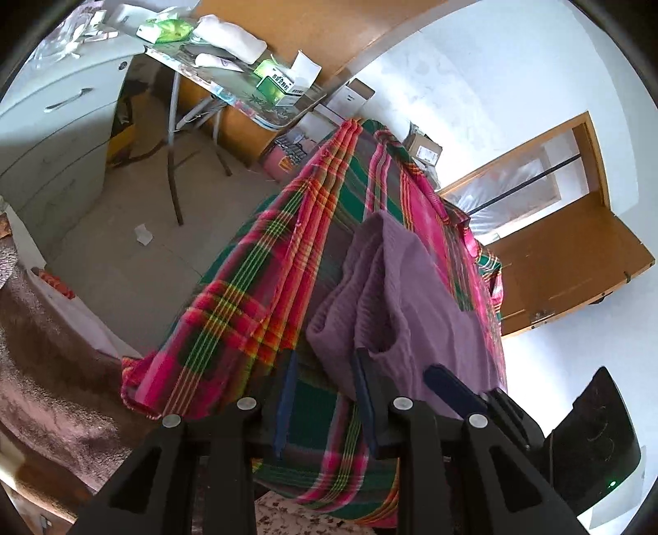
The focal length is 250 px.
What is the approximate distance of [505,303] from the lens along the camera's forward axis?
1.46 meters

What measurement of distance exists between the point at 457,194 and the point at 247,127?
166.6 cm

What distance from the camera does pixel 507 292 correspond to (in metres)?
1.51

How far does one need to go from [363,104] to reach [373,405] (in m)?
1.57

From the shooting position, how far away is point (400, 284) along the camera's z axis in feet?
0.64

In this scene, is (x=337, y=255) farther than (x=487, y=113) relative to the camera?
No

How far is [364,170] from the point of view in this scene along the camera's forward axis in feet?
1.02

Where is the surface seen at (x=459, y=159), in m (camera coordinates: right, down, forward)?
(0.881, -0.854, 1.333)

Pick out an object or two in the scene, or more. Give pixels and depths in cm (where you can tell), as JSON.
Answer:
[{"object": "wooden-framed window", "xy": [535, 173]}, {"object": "garment", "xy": [395, 296], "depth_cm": 17.0}, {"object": "fluffy brown blanket", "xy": [45, 371]}]

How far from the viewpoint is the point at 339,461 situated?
0.421 feet

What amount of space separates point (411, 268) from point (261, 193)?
3.690ft

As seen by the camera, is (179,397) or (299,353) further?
(299,353)

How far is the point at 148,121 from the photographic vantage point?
714 mm

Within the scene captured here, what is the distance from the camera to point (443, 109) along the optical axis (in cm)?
112.9

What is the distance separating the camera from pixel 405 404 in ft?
0.25

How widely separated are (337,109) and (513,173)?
1.48 metres

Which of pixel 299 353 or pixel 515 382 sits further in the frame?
pixel 515 382

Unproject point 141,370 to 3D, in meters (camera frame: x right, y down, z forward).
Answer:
(-0.094, 0.041, 0.098)
